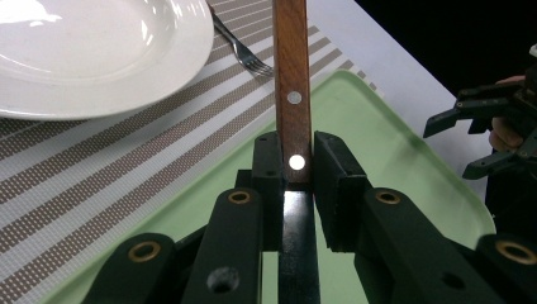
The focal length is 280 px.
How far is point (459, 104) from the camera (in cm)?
30.1
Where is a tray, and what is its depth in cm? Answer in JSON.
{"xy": [352, 115], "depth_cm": 31.8}
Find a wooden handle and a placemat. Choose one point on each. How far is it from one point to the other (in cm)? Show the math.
Wooden handle: at (291, 60), depth ≈ 10.1 cm
Placemat: at (91, 172), depth ≈ 17.1 cm
Difference in the image plane ≈ 12.8 cm
Depth difference = 17.1 - 10.1 = 7.0 cm
Straight-line distance = √(difference in the image plane² + depth difference²) = √(12.8² + 7.0²) = 14.6 cm
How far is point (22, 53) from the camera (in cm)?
17.8
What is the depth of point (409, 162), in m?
0.325
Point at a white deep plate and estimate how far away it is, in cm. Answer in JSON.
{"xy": [99, 56], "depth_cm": 20.2}
